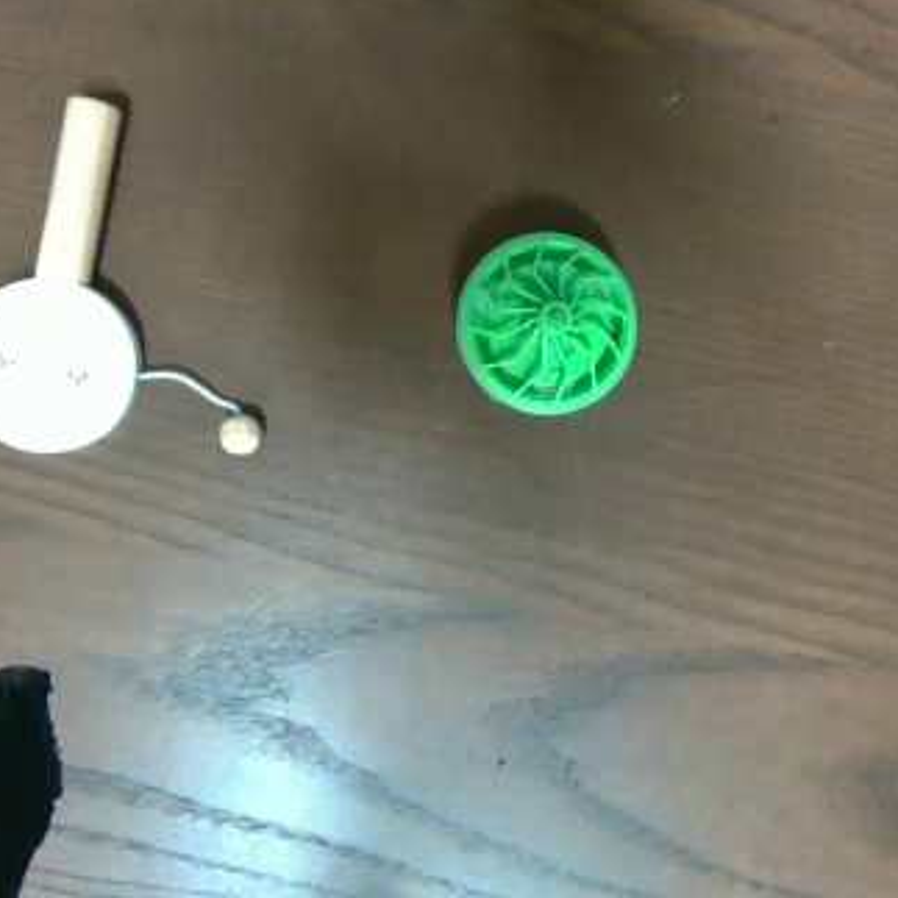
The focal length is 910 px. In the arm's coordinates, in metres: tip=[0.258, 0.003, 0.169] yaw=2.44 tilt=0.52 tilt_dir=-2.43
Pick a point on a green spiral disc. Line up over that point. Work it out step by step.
Green spiral disc: pixel (543, 312)
Spot straight below the gripper: (415, 544)
Gap right in the picture: about 0.034 m
Gap up in the picture: about 0.067 m
Picture right, in the arm's axes = (cos(yaw), sin(yaw)) = (cos(2.44), sin(2.44)) = (-0.764, 0.645)
Picture up, in the arm's axes = (-sin(yaw), cos(yaw)) = (-0.645, -0.764)
Move = gap right * picture right + gap up * picture up = 0.034 * (-0.764, 0.645) + 0.067 * (-0.645, -0.764) = (-0.069, -0.029) m
Target = tip + move = (0.258, 0.003) + (-0.069, -0.029) = (0.189, -0.026) m
Length of the move = sqrt((-0.069)^2 + (-0.029)^2) = 0.075 m
Lined up already (within 0.02 m)? 0.075 >= 0.02, so no
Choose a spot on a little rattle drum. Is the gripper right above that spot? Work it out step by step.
Little rattle drum: pixel (51, 373)
Spot straight below the gripper: (415, 544)
Gap right in the picture: about -0.105 m
Gap up in the picture: about 0.049 m
Picture right, in the arm's axes = (cos(yaw), sin(yaw)) = (cos(2.44), sin(2.44)) = (-0.764, 0.645)
Picture up, in the arm's axes = (-sin(yaw), cos(yaw)) = (-0.645, -0.764)
Move = gap right * picture right + gap up * picture up = -0.105 * (-0.764, 0.645) + 0.049 * (-0.645, -0.764) = (0.049, -0.105) m
Target = tip + move = (0.258, 0.003) + (0.049, -0.105) = (0.307, -0.102) m
Length of the move = sqrt(0.049^2 + (-0.105)^2) = 0.116 m
Lined up (within 0.02 m)? 0.116 >= 0.02, so no
